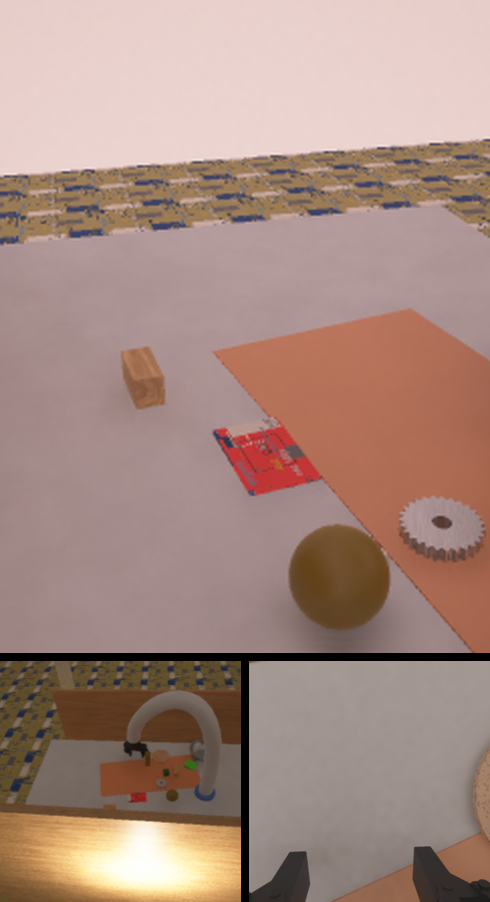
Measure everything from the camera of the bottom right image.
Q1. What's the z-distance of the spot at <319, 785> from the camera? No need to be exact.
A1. about 13 centimeters

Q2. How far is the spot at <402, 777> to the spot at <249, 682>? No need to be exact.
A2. about 10 centimeters

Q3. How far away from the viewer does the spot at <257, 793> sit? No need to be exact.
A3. about 13 centimeters

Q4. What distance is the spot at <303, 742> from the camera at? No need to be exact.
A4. about 13 centimeters

